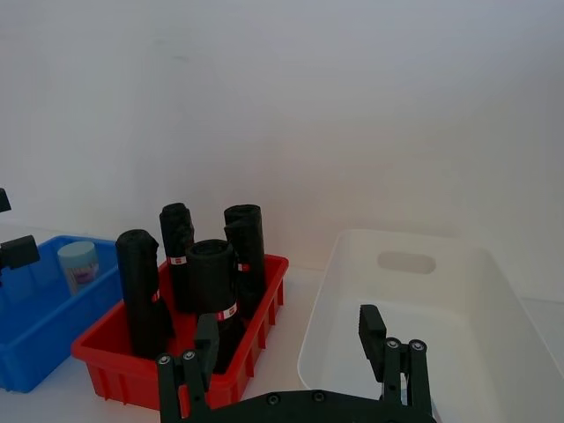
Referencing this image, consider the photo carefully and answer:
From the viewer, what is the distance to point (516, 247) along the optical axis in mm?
505

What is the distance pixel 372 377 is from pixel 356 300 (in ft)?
0.446

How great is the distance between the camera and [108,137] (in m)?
0.633

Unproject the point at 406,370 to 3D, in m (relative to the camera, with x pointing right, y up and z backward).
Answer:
(0.050, -0.064, -0.138)

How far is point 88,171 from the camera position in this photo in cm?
67.6

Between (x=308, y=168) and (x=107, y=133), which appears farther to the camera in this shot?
(x=107, y=133)

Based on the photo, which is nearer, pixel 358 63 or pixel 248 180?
pixel 358 63

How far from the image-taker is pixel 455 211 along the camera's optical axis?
0.512 m

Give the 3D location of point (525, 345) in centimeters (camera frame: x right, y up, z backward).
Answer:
(21.8, -11.9, -30.7)

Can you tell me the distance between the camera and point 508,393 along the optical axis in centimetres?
32.4

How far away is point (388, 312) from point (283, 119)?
1.068 ft

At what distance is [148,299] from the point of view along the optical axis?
0.383 metres

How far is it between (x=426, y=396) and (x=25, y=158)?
0.841m

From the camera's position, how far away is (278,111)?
20.81 inches

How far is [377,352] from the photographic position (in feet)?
0.468

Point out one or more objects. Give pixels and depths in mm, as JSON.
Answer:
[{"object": "jar", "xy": [77, 264], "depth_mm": 504}, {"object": "blue box", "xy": [35, 326], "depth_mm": 379}]

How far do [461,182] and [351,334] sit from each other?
26.4 cm
